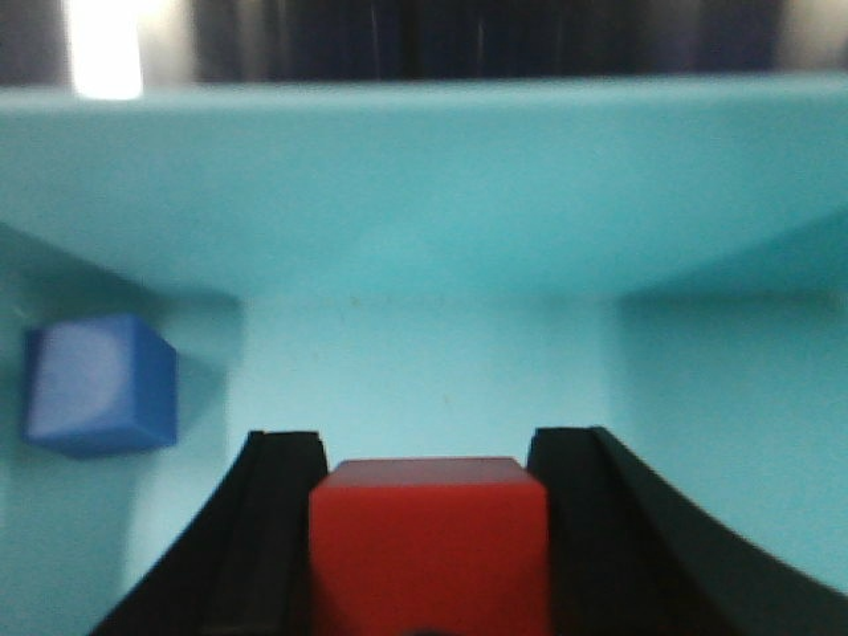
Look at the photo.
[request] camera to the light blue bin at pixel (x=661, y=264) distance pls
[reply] 22.5 centimetres from the camera.
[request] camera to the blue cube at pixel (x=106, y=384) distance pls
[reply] 20.3 centimetres, roughly.
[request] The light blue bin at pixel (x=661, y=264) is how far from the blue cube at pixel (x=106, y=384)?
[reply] 18.5 centimetres
